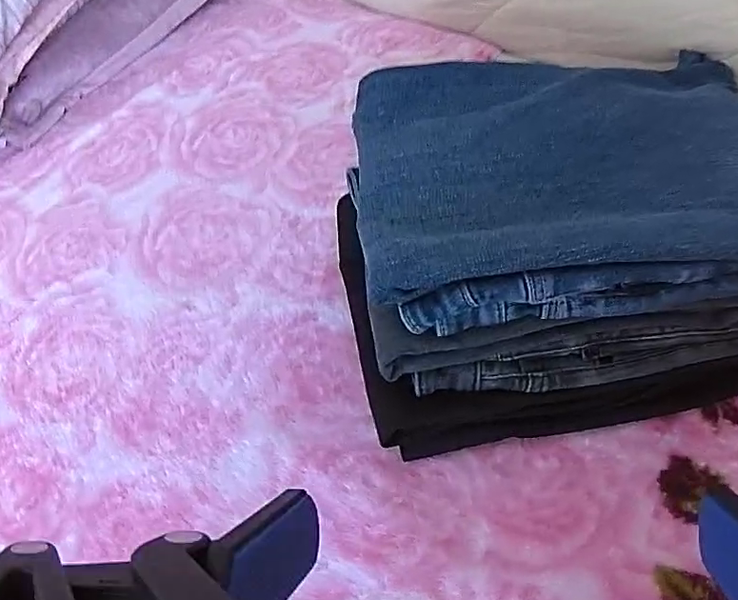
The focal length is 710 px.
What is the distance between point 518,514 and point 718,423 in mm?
143

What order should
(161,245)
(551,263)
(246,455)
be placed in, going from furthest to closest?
1. (161,245)
2. (246,455)
3. (551,263)

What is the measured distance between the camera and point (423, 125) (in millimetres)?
459

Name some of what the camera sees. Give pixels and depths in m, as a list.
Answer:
- pink bed (47, 342): 0.556 m

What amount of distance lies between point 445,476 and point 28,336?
0.38 metres

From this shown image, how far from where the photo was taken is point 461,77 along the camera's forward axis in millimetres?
489

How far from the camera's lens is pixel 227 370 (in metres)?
0.51

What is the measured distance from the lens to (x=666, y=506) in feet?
1.26

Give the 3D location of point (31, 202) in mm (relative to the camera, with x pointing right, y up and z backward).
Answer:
(-356, 103, -683)

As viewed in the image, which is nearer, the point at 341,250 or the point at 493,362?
the point at 493,362

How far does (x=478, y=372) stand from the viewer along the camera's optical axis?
415 mm

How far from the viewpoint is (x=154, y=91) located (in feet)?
2.46

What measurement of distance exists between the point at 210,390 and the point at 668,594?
1.086 ft

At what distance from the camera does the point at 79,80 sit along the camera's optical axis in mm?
790

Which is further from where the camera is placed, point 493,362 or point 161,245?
point 161,245

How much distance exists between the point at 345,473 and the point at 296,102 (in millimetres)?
397

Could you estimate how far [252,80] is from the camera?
0.72 meters

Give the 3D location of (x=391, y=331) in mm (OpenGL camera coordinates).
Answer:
(13, -18, -407)
